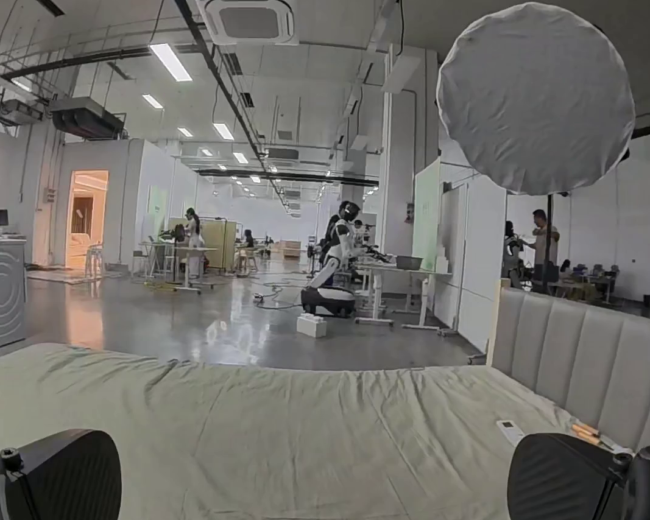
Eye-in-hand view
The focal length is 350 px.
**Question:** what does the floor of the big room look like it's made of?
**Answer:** polished concrete or a glossy coating

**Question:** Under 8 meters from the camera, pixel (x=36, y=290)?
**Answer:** yes

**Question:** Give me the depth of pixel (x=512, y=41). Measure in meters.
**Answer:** ~1.01 meters

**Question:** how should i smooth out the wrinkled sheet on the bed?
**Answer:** pull its edges gently outward

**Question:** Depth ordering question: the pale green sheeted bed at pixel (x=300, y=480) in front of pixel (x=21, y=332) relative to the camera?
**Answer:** yes

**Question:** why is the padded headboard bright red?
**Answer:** it isn't, it's grey

